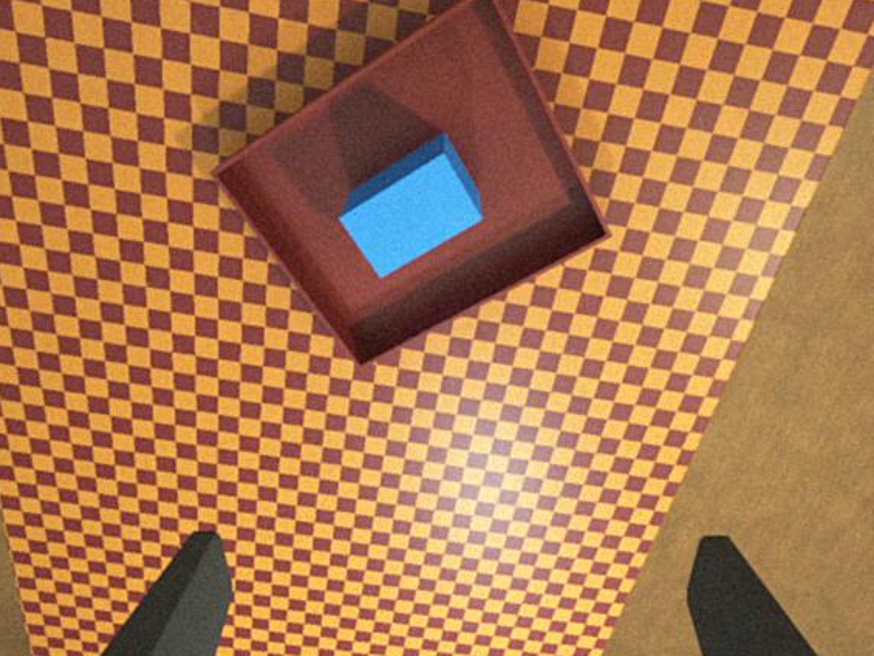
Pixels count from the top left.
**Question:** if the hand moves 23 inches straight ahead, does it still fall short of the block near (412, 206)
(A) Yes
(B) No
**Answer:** (B)

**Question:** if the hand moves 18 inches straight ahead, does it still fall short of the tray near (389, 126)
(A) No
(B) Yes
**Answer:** (A)

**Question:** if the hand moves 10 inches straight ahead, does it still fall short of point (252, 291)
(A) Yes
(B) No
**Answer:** (A)

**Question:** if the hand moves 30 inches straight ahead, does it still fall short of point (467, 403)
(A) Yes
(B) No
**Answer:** (B)

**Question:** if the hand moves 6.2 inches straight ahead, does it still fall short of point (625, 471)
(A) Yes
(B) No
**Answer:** (A)

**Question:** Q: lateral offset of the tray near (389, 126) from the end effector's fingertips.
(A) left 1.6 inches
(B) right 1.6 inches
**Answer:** (A)

